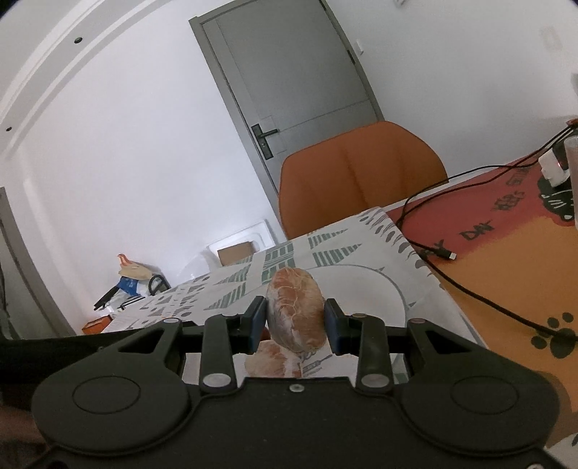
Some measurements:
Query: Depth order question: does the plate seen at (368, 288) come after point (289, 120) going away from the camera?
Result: Nope
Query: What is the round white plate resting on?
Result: The plate is resting on the table.
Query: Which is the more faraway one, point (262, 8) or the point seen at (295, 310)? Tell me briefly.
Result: I think point (262, 8).
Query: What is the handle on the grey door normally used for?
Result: It is used to open and close the door.
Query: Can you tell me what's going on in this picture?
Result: A black two-fingered gripper is at a reddish-yellow round fruit above a table with a white plate, with an orange-brown chair back and a grey door behind, all seen at a tilt.
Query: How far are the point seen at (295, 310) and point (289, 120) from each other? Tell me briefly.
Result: ~167 cm
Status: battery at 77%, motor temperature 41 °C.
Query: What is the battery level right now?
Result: The battery is at 77%.
